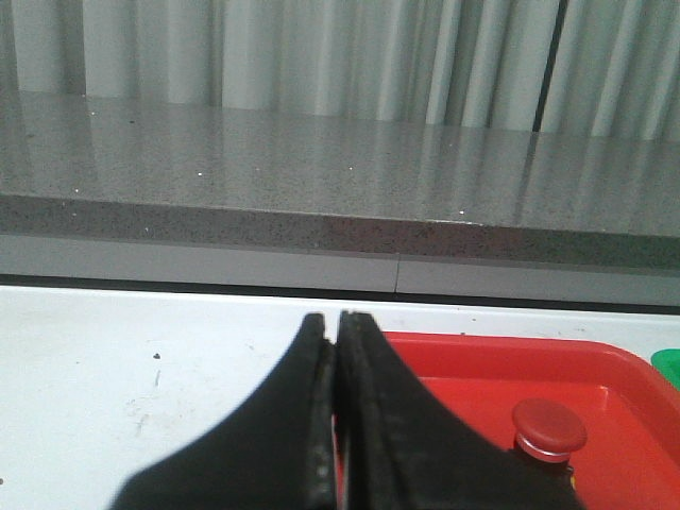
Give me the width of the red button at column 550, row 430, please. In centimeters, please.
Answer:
3.6
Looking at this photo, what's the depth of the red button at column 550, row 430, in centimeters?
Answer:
27.4
